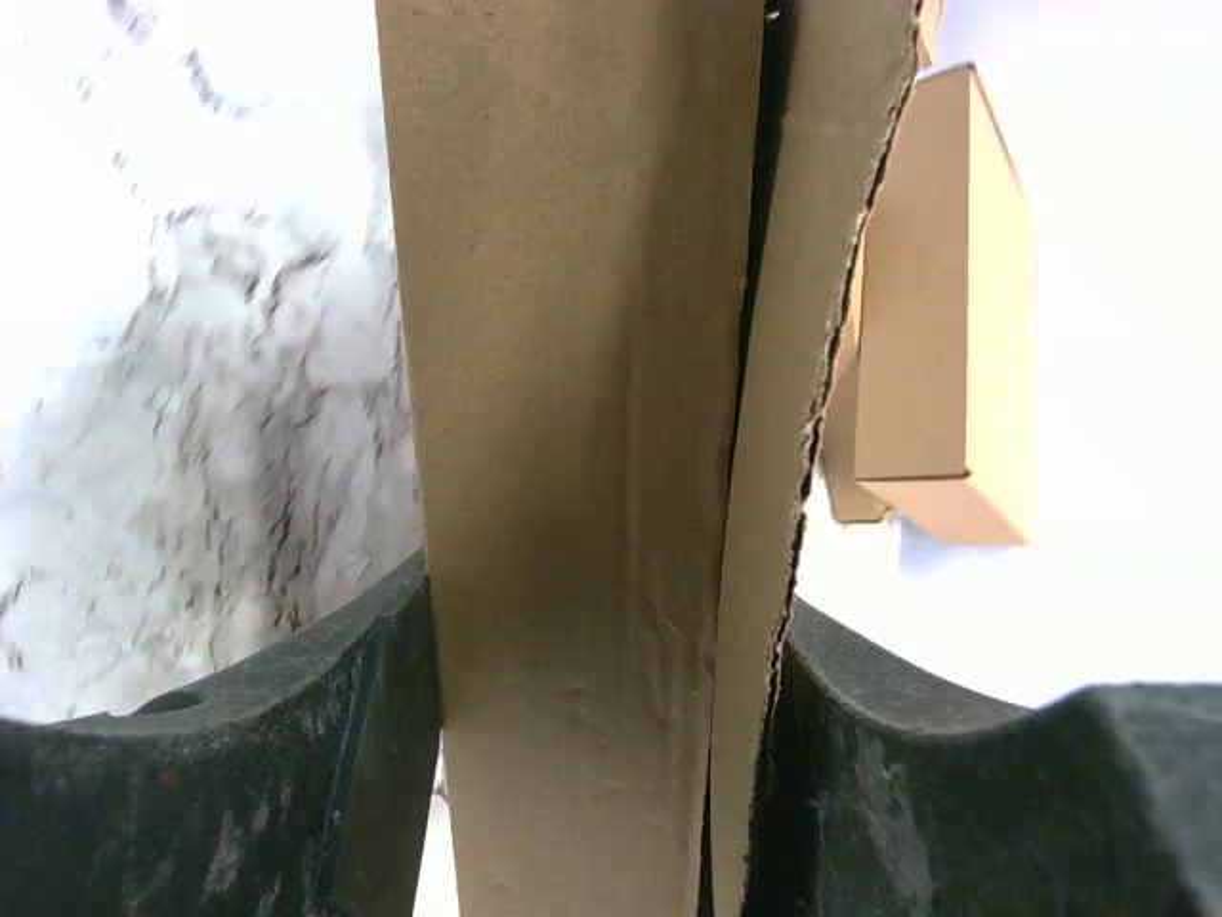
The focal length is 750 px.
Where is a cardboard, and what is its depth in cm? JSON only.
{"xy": [948, 304], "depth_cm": 41.8}
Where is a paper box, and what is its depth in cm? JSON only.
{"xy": [575, 151], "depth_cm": 8.1}
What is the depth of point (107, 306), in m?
0.176
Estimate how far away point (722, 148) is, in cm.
7.9
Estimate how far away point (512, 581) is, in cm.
10.3
